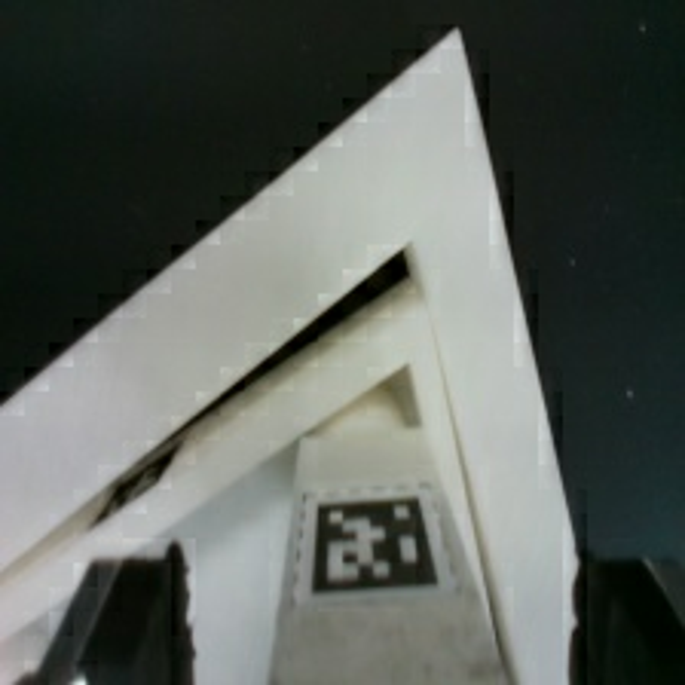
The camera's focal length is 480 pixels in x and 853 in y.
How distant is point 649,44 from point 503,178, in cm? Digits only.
4
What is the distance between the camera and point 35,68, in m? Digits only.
0.13
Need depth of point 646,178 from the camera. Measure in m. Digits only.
0.14
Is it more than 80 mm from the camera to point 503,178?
yep
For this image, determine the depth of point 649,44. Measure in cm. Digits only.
13
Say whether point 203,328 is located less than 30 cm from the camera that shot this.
yep
